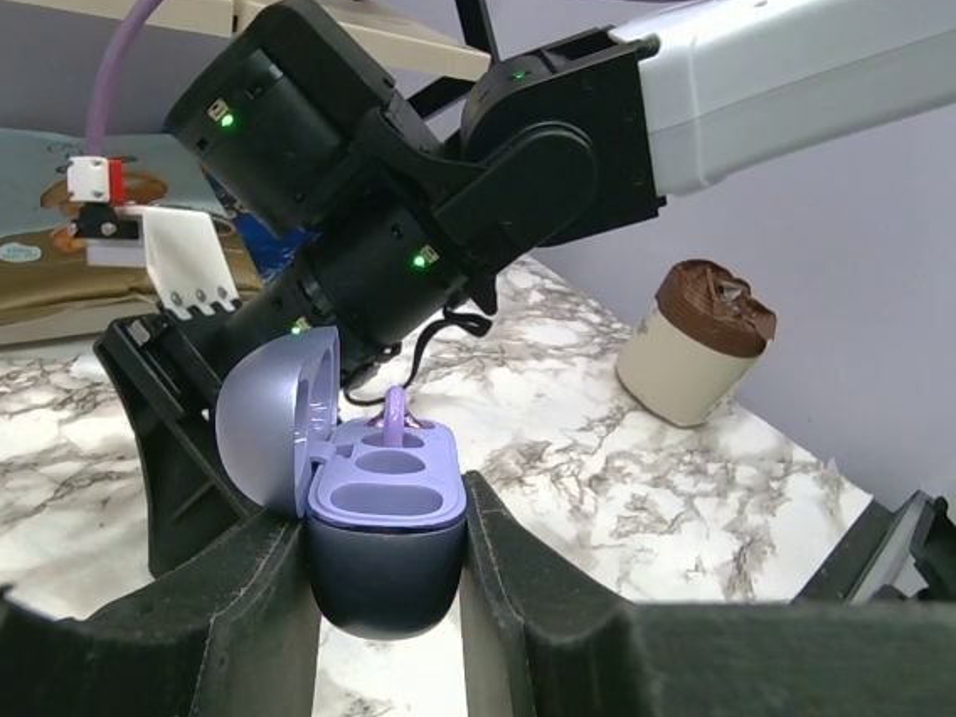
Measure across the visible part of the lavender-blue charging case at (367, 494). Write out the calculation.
Physical size: about 5.5 cm
Opposite edges: (266, 345), (447, 611)
Size in the image = sqrt((447 - 266)^2 + (611 - 345)^2) = 322 px
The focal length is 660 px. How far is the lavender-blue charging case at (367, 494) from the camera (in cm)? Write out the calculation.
Depth = focal length * physical size / size in the image = 660 * 5.5 / 322 = 11.3 cm
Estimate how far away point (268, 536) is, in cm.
10.4
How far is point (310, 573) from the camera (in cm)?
11.0
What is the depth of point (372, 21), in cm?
50.5
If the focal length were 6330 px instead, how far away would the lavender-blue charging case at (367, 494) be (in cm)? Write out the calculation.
Depth = focal length * physical size / size in the image = 6330 * 5.5 / 322 = 108.1 cm
